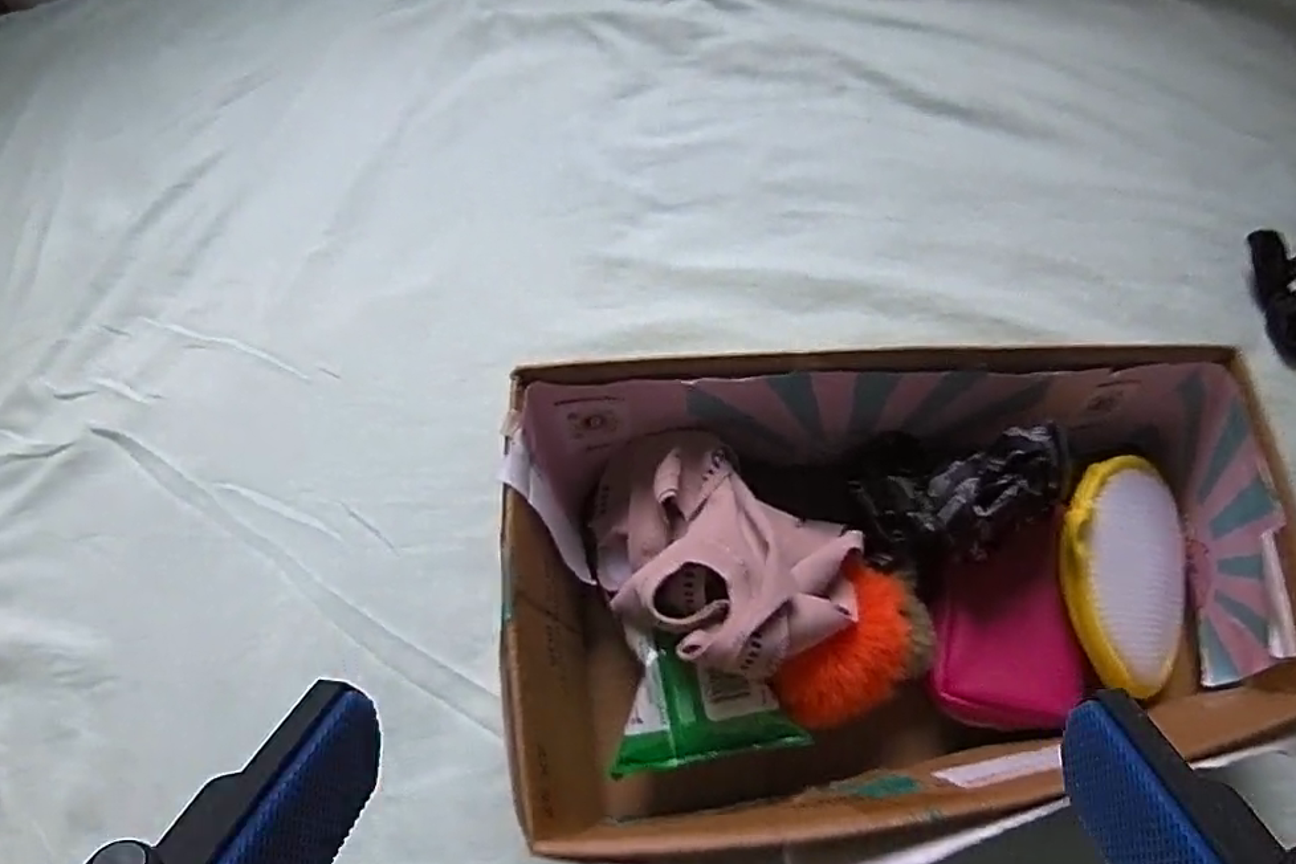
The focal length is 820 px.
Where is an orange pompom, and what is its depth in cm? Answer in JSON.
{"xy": [844, 675], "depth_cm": 30.0}
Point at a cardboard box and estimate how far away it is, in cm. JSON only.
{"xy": [573, 632], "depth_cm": 32.1}
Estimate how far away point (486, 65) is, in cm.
49.8
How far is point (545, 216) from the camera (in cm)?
44.7
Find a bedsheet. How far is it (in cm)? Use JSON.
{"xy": [86, 418], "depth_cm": 39.1}
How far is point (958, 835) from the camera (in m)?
0.24
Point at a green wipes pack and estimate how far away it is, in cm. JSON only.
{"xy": [691, 716], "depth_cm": 29.4}
